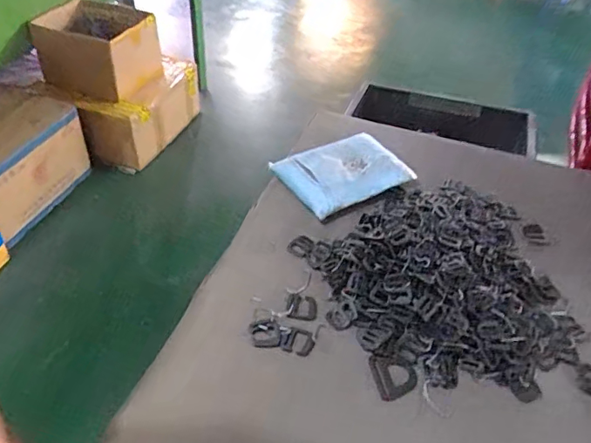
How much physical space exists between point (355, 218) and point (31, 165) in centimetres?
113.4

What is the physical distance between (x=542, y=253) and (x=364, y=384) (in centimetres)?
28.8

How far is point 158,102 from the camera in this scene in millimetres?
1863

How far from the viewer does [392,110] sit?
1.053m

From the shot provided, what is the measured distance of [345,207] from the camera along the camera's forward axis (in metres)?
0.657

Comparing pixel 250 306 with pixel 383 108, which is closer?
pixel 250 306

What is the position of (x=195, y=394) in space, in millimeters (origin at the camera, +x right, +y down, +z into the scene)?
(-92, 159, 473)

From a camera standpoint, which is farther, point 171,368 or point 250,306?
point 250,306

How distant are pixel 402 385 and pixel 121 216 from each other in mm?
1330

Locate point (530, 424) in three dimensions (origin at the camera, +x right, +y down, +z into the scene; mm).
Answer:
(213, 184, 468)

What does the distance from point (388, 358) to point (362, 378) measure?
0.033m

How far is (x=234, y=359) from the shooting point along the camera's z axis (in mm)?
504

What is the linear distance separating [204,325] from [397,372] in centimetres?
19.6

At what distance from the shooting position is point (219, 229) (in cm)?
158.6

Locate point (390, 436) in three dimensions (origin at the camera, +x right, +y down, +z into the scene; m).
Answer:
(0.083, 0.188, 0.452)

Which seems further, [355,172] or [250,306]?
[355,172]

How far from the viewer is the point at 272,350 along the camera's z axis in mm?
512

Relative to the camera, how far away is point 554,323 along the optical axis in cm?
54.3

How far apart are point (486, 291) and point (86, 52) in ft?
4.803

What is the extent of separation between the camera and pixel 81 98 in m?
1.581

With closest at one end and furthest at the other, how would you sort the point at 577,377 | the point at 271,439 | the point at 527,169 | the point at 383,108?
1. the point at 271,439
2. the point at 577,377
3. the point at 527,169
4. the point at 383,108

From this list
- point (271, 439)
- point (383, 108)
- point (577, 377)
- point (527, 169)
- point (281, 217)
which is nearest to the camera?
point (271, 439)

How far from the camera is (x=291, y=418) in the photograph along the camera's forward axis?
0.464 meters
